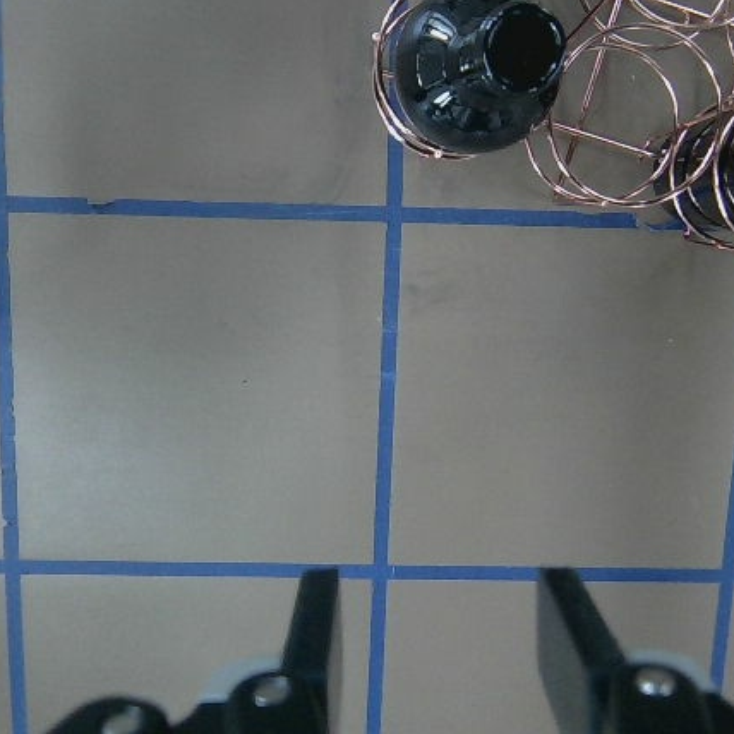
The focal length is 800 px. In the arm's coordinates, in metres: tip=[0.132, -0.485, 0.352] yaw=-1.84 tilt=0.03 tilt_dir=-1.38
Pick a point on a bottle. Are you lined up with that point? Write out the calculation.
Bottle: pixel (475, 55)
Going straight down, the gripper lands at: (382, 359)
Error right in the image ≈ 0.024 m
Error up in the image ≈ 0.131 m
Image right, in the arm's axes = (cos(yaw), sin(yaw)) = (cos(-1.84), sin(-1.84)) = (-0.266, -0.964)
Image up, in the arm's axes = (-sin(yaw), cos(yaw)) = (0.964, -0.266)
Move = error right × image right + error up × image up = 0.024 × (-0.266, -0.964) + 0.131 × (0.964, -0.266) = (0.120, -0.058) m
New position = tip + move = (0.132, -0.485) + (0.120, -0.058) = (0.252, -0.543) m
Length of the move = √(0.120² + (-0.058)²) = 0.133 m
Lined up (within 0.02 m)? 0.133 ≥ 0.02, so no
